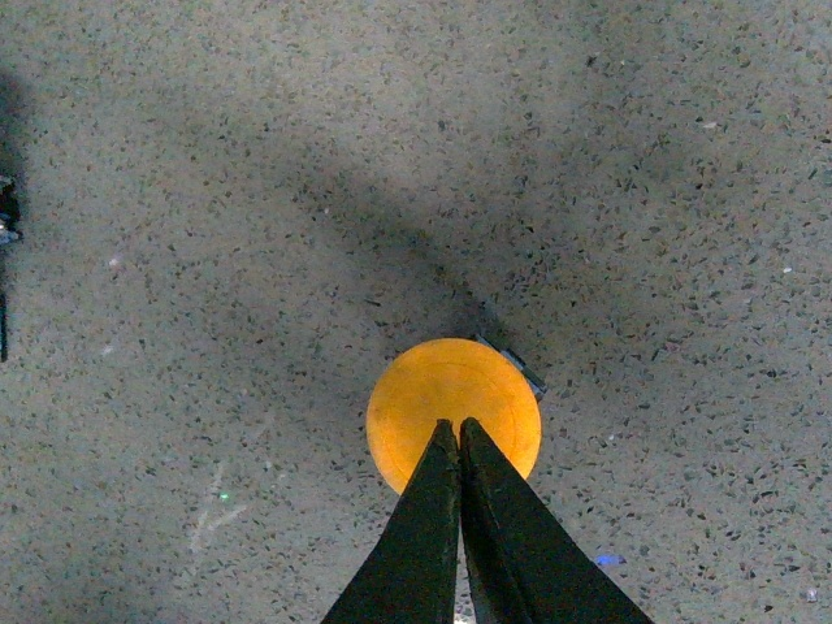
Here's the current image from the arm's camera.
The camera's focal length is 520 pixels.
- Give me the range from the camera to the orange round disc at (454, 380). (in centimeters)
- 10.7 centimetres
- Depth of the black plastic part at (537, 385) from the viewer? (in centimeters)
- 16.0 centimetres
